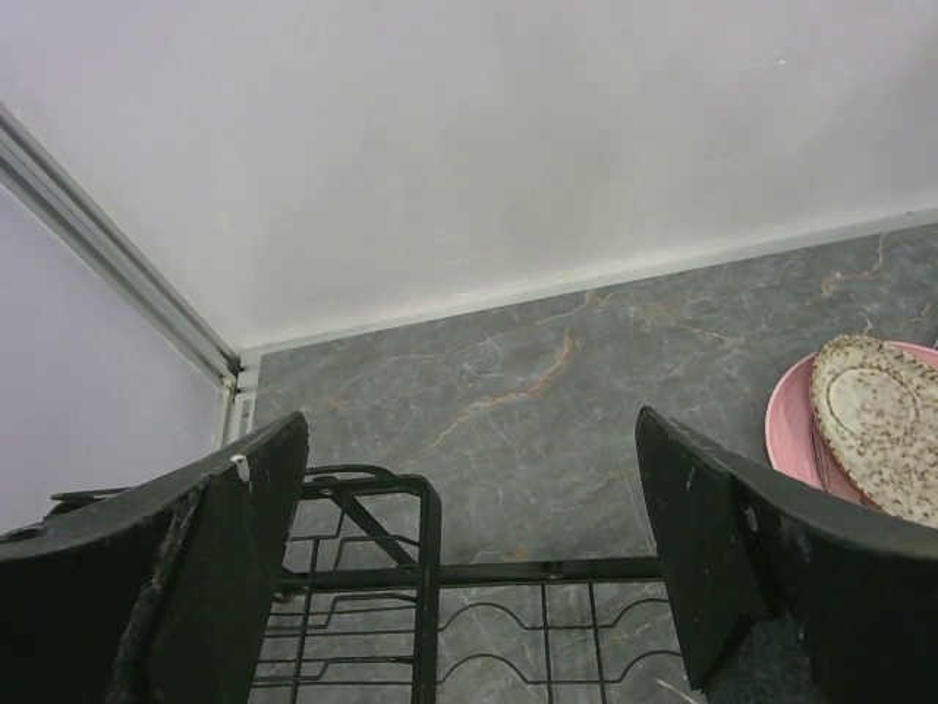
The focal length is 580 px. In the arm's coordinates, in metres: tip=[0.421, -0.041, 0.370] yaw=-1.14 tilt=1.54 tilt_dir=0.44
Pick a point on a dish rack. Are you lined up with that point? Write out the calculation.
Dish rack: pixel (375, 622)
Where the gripper would land if it went straight down: (567, 664)
Error right in the picture ≈ -0.149 m
Error up in the picture ≈ 0.033 m
Picture right, in the arm's axes = (cos(yaw), sin(yaw)) = (cos(-1.14), sin(-1.14)) = (0.418, -0.909)
Picture up, in the arm's axes = (-sin(yaw), cos(yaw)) = (0.909, 0.418)
Move = error right * picture right + error up * picture up = -0.149 * (0.418, -0.909) + 0.033 * (0.909, 0.418) = (-0.032, 0.149) m
Goal = tip + move = (0.421, -0.041) + (-0.032, 0.149) = (0.389, 0.108) m
Length of the move = sqrt((-0.032)^2 + 0.149^2) = 0.152 m
Lined up (within 0.02 m)? 0.152 >= 0.02, so no
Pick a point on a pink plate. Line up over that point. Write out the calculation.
Pink plate: pixel (789, 417)
Where the gripper would land if it went straight down: (567, 664)
Error right in the picture ≈ 0.202 m
Error up in the picture ≈ 0.172 m
Picture right, in the arm's axes = (cos(yaw), sin(yaw)) = (cos(-1.14), sin(-1.14)) = (0.418, -0.909)
Picture up, in the arm's axes = (-sin(yaw), cos(yaw)) = (0.909, 0.418)
Move = error right * picture right + error up * picture up = 0.202 * (0.418, -0.909) + 0.172 * (0.909, 0.418) = (0.241, -0.112) m
Goal = tip + move = (0.421, -0.041) + (0.241, -0.112) = (0.662, -0.153) m
Length of the move = sqrt(0.241^2 + (-0.112)^2) = 0.266 m
Already lined up (within 0.02 m)? 0.266 >= 0.02, so no
